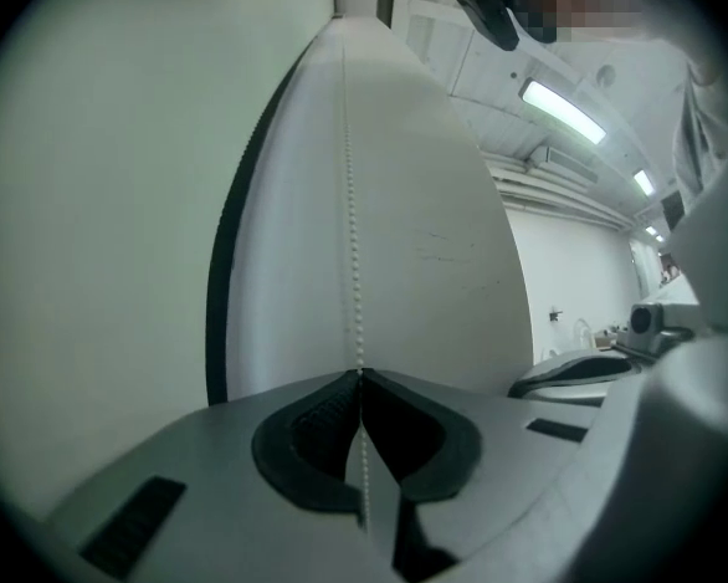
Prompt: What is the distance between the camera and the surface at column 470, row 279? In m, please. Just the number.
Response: 0.121

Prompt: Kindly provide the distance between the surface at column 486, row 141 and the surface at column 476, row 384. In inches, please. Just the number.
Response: 88.6

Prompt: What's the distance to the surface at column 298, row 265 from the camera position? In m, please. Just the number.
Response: 0.120

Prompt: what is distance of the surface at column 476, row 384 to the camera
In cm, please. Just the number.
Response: 10.8

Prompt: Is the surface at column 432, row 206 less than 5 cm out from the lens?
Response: No.

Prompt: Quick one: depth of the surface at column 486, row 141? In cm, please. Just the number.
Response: 133.3

